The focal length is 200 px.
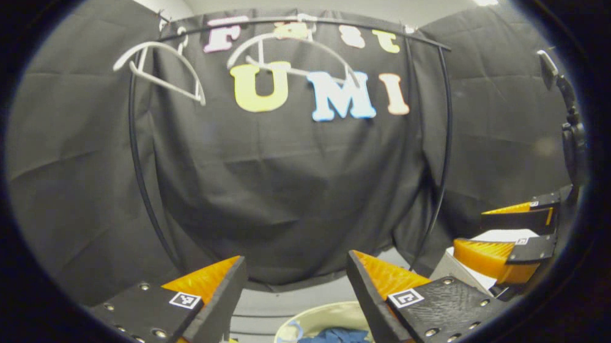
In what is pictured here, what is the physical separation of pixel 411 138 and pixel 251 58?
3.840ft

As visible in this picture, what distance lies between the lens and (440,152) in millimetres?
1022

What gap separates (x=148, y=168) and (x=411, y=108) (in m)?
1.68

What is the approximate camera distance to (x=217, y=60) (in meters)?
0.88

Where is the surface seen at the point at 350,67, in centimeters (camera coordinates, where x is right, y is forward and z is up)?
(28.6, 99.9, 70.2)

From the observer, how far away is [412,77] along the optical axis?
40.93 inches

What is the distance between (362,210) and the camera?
117.0 cm

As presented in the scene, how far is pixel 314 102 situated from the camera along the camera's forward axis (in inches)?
37.34

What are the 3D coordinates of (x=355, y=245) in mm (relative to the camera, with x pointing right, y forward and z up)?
(360, 1284, -601)

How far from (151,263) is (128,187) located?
0.51 meters

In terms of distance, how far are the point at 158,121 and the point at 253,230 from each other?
0.90 meters

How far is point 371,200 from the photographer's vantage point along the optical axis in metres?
1.17

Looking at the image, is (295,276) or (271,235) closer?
(271,235)

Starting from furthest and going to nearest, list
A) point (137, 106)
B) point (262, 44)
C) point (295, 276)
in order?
point (295, 276) > point (262, 44) > point (137, 106)

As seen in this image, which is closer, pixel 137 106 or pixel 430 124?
pixel 137 106

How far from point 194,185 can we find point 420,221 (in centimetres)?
160.1

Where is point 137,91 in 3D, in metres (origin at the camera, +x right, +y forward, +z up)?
(-0.960, 0.716, 0.503)

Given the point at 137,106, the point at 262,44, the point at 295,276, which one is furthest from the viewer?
the point at 295,276

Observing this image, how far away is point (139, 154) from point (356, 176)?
1.22 metres

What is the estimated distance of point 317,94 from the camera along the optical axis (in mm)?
951

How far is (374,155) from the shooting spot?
1073 millimetres

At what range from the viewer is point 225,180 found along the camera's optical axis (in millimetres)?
903

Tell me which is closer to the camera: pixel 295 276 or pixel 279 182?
pixel 279 182
